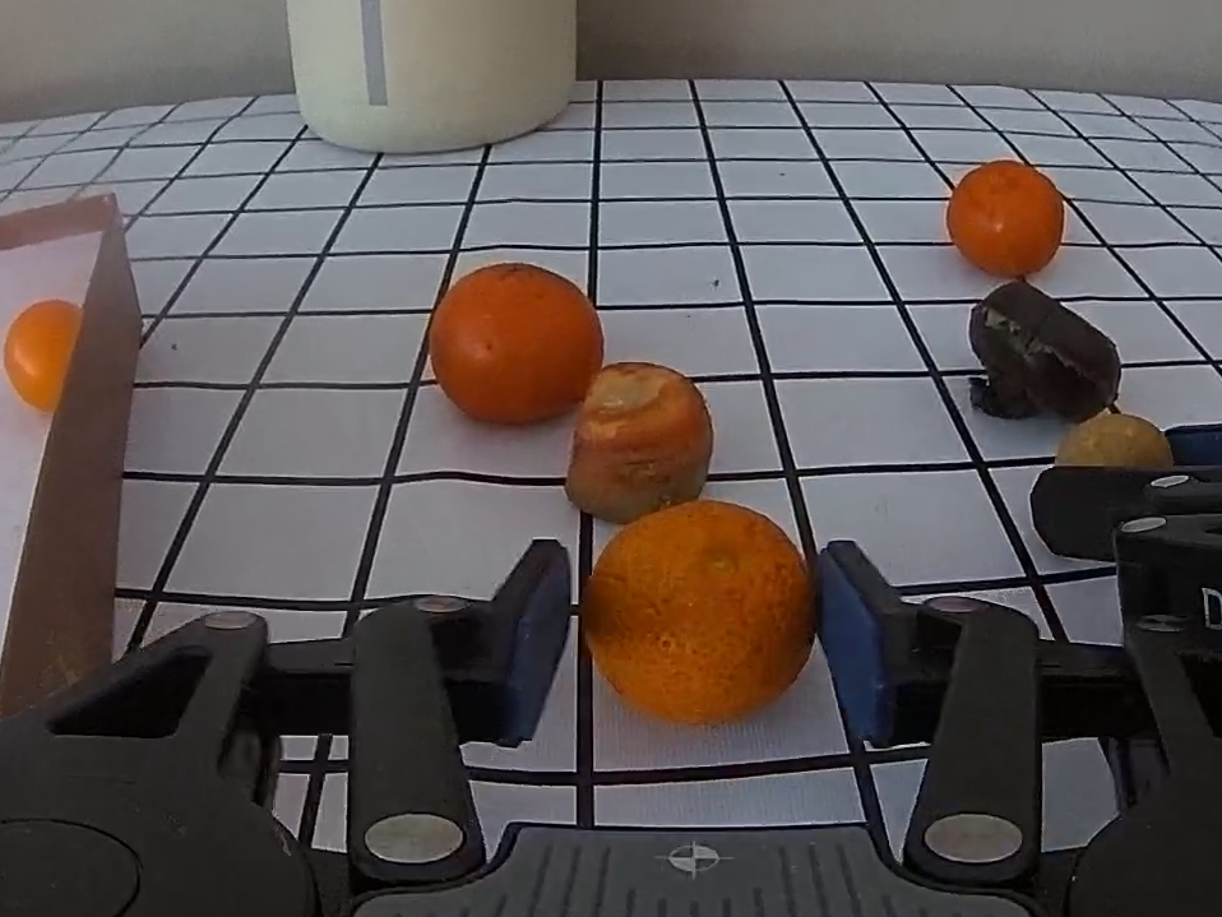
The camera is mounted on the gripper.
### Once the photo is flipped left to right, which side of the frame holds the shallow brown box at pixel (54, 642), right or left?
right

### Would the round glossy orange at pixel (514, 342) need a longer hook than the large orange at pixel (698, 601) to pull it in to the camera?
yes

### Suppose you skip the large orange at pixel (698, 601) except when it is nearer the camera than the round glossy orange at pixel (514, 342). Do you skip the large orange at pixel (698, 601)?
no

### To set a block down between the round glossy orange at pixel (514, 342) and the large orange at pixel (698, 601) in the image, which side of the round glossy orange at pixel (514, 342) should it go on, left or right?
right

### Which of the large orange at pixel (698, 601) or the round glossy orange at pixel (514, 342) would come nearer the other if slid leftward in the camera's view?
the large orange

